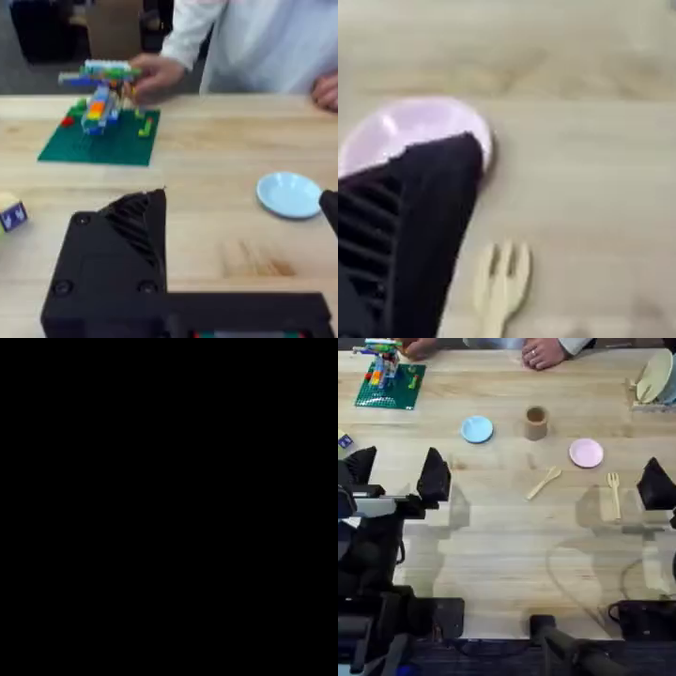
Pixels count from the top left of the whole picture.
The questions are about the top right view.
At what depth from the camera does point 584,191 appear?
362mm

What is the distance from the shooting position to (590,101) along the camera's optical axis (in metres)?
0.401

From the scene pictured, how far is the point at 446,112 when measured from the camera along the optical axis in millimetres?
398

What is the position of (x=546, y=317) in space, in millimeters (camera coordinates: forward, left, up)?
(322, -19, -67)

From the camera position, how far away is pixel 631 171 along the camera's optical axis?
1.198ft

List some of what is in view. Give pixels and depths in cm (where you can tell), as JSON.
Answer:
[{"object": "plate", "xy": [412, 134]}, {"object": "fork", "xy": [497, 289], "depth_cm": 33.4}]

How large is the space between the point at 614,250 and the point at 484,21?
0.196 metres

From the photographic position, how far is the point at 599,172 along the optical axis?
368mm

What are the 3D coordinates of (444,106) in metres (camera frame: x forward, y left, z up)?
(0.399, 0.034, 0.035)

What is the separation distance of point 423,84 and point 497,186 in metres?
0.095

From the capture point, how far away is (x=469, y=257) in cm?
34.9

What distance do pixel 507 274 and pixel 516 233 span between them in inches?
0.93

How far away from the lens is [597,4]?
0.456 meters

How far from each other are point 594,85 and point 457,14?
0.385ft

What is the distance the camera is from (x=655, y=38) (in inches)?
16.84
